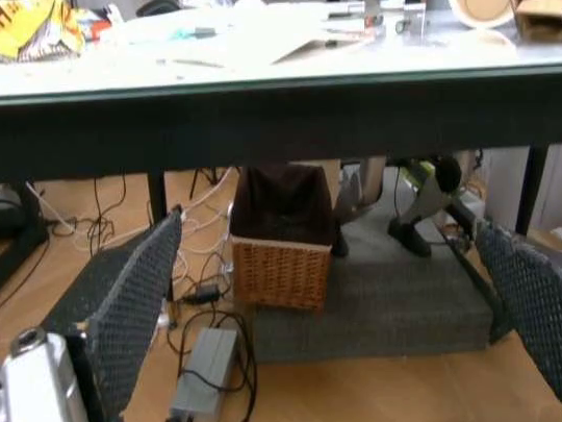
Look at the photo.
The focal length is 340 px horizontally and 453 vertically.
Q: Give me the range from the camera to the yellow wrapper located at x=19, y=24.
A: 0.303 meters.
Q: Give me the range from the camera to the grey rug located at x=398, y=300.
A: 1.103 meters.
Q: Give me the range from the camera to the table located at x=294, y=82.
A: 0.205 meters.
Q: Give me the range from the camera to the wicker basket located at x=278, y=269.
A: 1.035 meters.
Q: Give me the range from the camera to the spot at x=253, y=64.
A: 0.233 meters.
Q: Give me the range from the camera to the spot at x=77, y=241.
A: 1.717 meters.
